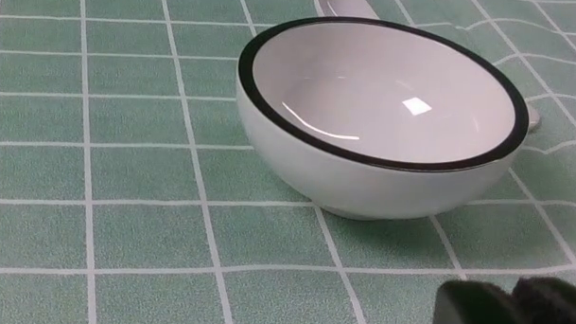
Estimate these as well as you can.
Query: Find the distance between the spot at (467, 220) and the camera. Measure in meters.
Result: 0.378 meters
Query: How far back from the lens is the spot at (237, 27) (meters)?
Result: 0.485 meters
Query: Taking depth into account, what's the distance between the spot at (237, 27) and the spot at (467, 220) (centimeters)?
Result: 18.0 centimeters
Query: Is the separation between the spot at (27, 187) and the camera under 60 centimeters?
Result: Yes
